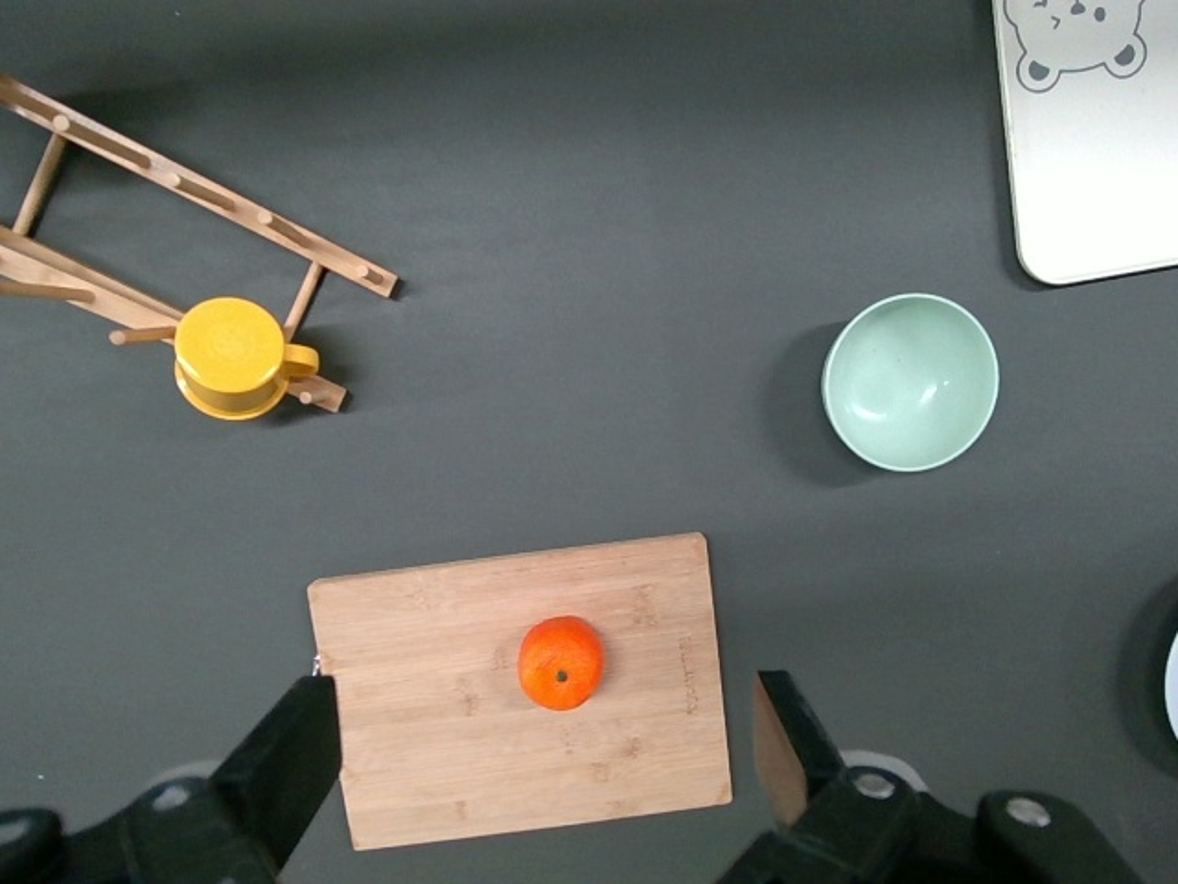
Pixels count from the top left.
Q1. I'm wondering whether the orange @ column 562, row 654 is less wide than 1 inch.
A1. no

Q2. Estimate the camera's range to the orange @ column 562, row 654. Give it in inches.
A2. 21.1 inches

